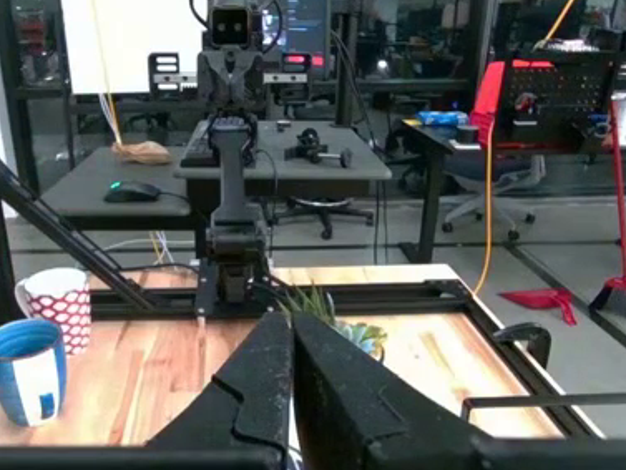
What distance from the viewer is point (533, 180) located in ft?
12.169

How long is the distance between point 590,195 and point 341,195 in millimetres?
3564

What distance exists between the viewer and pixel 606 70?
2361mm

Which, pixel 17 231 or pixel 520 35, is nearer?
pixel 17 231

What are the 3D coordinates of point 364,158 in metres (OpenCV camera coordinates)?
(0.111, -0.172, 1.248)

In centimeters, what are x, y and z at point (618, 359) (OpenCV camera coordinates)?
(124.3, 51.6, 238.8)

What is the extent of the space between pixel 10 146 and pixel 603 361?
351.2 centimetres

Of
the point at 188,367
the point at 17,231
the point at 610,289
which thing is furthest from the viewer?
the point at 17,231

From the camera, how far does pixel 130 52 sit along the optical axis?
2.772m

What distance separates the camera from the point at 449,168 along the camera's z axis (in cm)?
338.3

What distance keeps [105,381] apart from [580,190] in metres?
4.103

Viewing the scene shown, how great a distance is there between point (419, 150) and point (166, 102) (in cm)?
300.0

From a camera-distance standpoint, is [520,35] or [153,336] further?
[520,35]

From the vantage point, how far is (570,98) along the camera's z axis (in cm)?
237.7

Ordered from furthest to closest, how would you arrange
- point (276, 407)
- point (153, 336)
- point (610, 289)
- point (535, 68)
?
point (610, 289)
point (535, 68)
point (153, 336)
point (276, 407)

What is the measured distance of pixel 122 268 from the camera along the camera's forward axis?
873 millimetres

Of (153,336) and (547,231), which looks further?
(547,231)

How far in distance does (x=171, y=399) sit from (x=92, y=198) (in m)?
0.667

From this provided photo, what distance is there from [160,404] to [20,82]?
11.134ft

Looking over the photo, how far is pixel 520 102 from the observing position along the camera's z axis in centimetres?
233.3

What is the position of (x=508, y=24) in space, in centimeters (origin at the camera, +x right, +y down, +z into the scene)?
(125.4, -137.2, 371.2)

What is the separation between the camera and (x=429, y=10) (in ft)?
12.098

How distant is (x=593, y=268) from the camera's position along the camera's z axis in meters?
3.251
